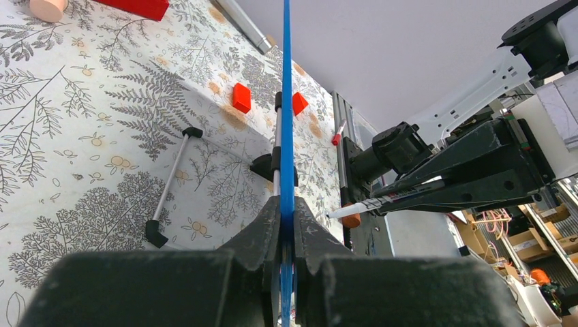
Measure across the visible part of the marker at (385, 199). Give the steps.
Actual size ~ 11.1 cm
Endpoints: (327, 216), (444, 183)
Apparent size = sqrt((444 - 327)**2 + (216 - 183)**2) = 122 px
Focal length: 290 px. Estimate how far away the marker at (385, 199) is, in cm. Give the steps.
Distance from the camera = focal length * actual size / apparent size = 290 * 11.1 / 122 = 26.4 cm
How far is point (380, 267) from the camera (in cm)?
3.3
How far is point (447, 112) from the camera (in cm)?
50.0
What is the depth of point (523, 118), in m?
0.214
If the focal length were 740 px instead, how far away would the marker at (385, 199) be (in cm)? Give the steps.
Distance from the camera = focal length * actual size / apparent size = 740 * 11.1 / 122 = 67.3 cm
